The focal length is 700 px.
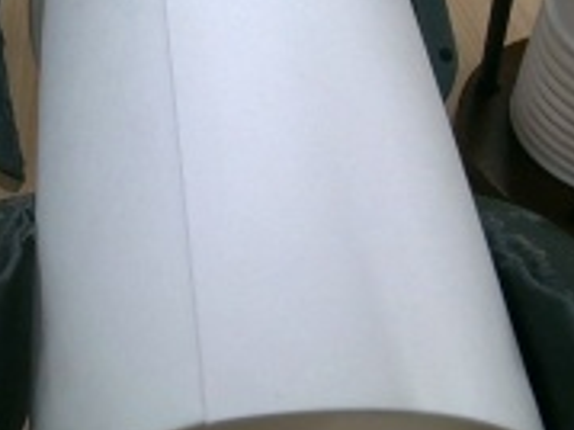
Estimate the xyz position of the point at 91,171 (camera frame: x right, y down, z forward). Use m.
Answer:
(-0.022, -0.005, 0.074)

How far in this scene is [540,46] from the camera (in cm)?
23.4

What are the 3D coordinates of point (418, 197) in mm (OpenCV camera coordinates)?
(13, -2, 75)

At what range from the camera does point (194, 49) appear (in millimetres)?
77

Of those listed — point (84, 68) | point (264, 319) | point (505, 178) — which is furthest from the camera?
point (505, 178)

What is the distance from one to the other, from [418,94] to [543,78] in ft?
0.542

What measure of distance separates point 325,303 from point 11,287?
0.112ft

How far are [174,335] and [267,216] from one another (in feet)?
0.046

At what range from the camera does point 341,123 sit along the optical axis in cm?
7.5

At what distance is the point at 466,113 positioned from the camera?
10.63 inches

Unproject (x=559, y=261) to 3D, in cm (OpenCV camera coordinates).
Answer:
(2.9, 0.5, 8.0)

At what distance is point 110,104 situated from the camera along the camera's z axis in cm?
7.7

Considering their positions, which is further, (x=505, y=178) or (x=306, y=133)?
(x=505, y=178)

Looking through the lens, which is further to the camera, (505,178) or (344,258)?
(505,178)

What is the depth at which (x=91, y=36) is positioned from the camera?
0.084 m

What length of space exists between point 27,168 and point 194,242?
0.755ft

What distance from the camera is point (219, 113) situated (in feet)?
0.236

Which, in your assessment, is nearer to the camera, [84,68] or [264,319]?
[264,319]

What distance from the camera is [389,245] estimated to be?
0.068 metres

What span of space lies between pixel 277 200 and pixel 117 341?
0.020 metres

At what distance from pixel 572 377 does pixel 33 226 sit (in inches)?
2.40

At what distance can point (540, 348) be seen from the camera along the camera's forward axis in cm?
7.7

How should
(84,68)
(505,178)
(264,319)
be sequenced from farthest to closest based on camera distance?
(505,178)
(84,68)
(264,319)
